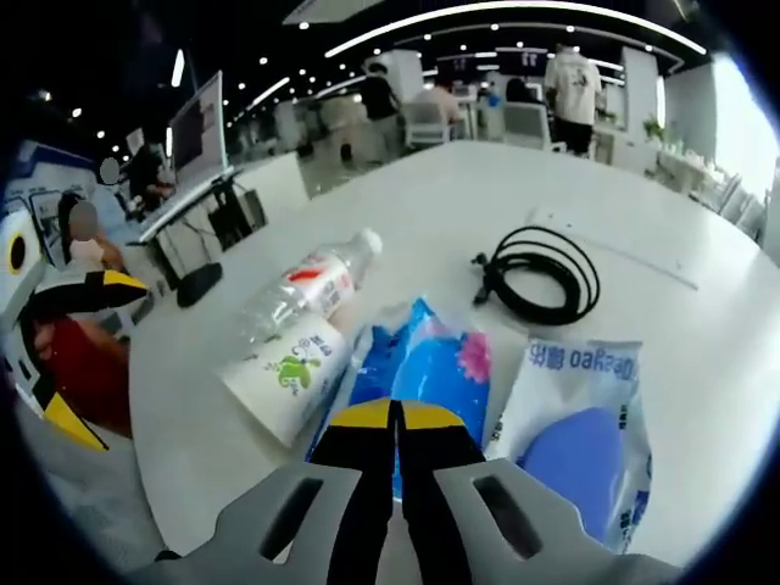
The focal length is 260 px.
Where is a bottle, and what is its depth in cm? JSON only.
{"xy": [326, 279], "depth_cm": 21.7}
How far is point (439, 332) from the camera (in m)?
0.17
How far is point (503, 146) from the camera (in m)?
0.74
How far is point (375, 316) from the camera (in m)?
0.23
